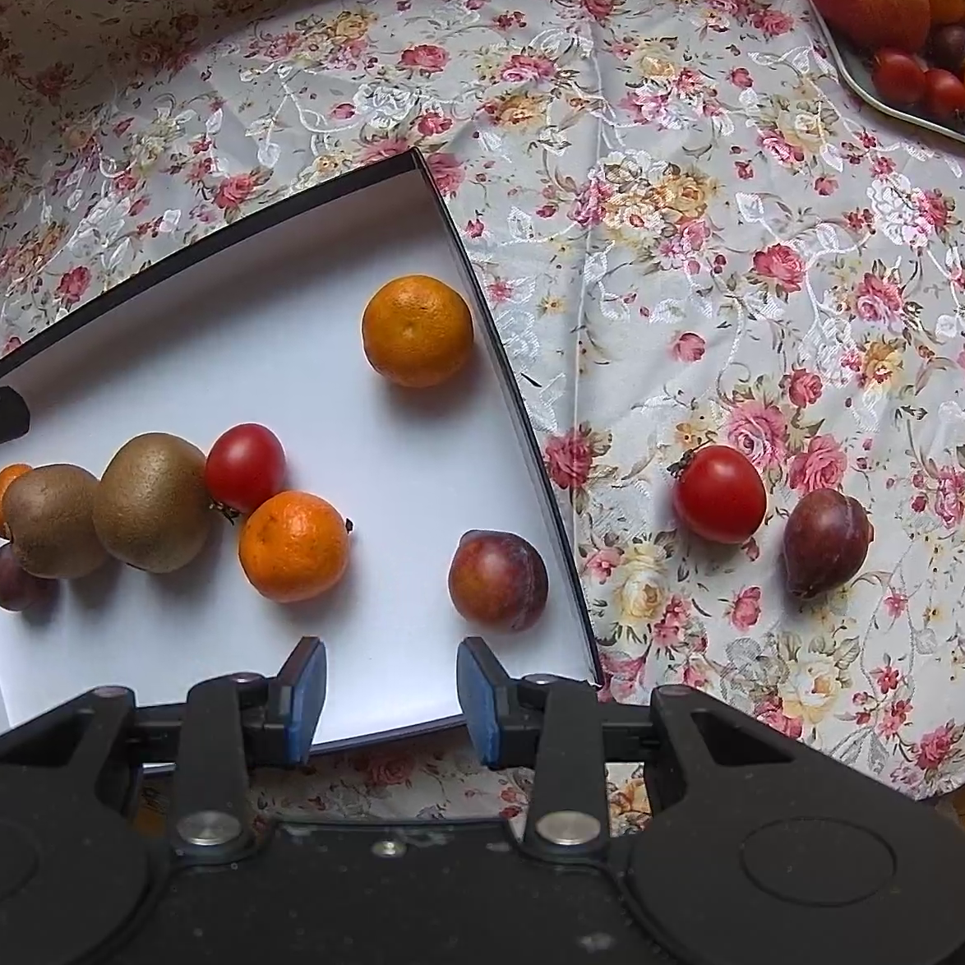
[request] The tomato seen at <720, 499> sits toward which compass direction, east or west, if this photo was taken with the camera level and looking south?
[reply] west
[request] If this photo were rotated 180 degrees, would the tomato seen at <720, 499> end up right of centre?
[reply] no
